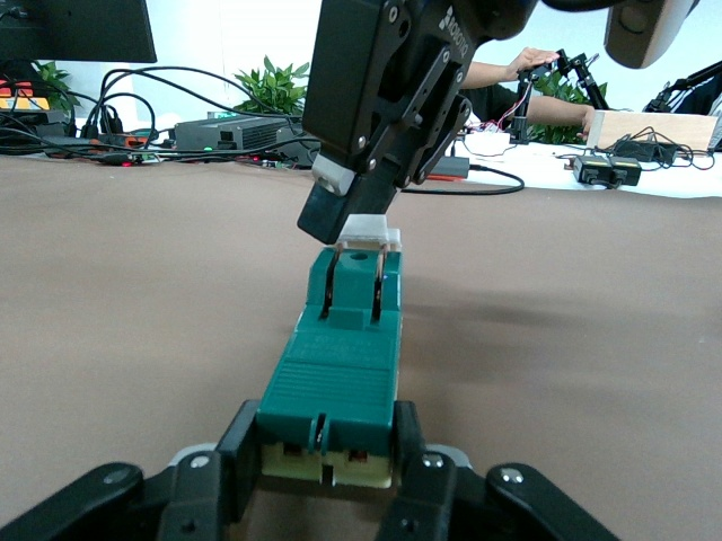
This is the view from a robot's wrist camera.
Give me the depth of the load switch at pixel <339, 361>. Report lengths in metres. Format: JSON
Answer: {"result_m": 0.161}
how far past point <558, 284> is point <625, 134>, depth-wise
Report lengths in metres. Format: JSON
Answer: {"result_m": 0.804}
Okay, point <249, 481> versus point <317, 310>: which one's closer to the camera? Format: JSON
Answer: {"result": "point <249, 481>"}
